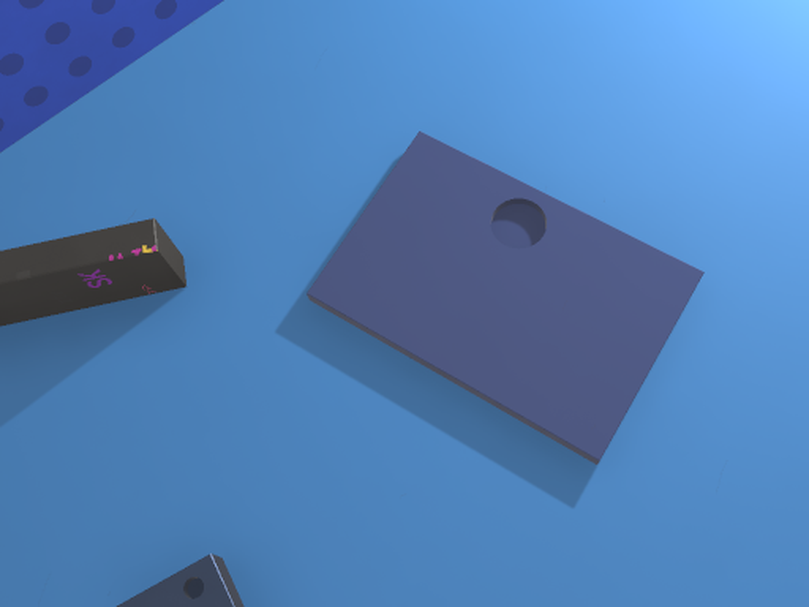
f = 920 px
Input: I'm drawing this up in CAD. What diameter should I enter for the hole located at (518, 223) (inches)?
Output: 1.2
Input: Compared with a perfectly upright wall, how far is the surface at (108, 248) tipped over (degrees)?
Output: 90
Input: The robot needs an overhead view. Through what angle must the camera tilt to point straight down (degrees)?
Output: 22
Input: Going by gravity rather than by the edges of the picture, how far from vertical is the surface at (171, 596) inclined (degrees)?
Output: 90
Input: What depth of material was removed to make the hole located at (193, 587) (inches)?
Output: 0.3
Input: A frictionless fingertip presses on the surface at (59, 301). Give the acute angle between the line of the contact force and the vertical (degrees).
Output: 90
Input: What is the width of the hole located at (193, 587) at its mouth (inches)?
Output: 0.4
